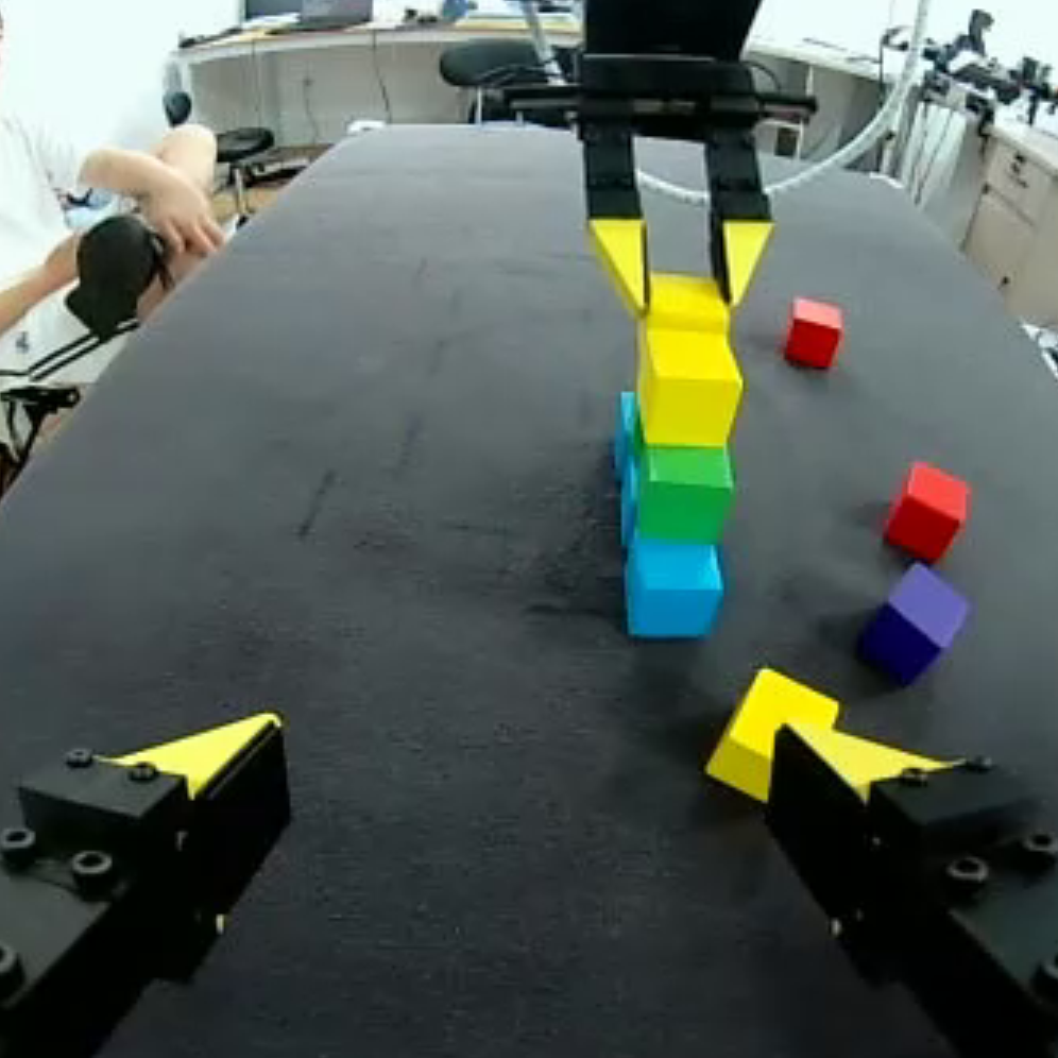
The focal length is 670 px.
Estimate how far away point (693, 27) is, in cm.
21.8
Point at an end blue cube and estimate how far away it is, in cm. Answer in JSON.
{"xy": [673, 578], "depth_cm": 23.1}
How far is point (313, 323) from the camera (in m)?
0.401
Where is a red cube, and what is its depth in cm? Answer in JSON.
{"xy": [928, 514], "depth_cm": 26.4}
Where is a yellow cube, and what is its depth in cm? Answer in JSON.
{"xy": [689, 387], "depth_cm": 21.9}
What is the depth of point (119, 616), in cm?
24.1
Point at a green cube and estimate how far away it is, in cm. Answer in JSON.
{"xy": [680, 482], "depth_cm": 22.3}
